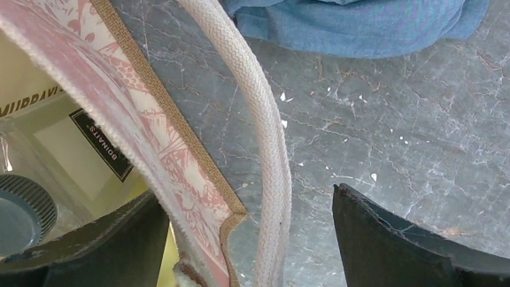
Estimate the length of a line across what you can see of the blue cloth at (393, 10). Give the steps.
True size ≈ 20.4 cm
Edge pixels: (234, 17), (487, 7)
Size in pixels = √((487 − 234)² + (17 − 7)²) = 253 px
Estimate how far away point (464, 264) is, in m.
0.068
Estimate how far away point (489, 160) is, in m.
0.353
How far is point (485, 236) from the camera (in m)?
0.388
